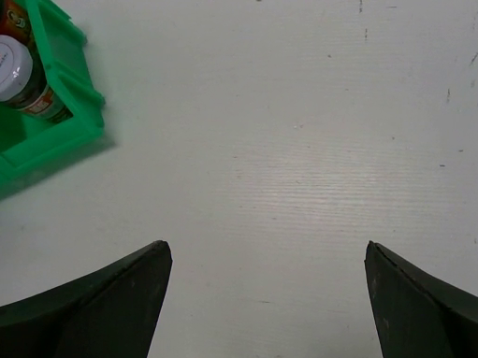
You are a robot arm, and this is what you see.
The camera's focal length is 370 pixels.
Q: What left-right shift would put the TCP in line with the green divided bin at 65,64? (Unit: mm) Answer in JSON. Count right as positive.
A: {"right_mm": -215}
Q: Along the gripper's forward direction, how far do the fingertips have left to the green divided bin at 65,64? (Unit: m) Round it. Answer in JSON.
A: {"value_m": 0.26}
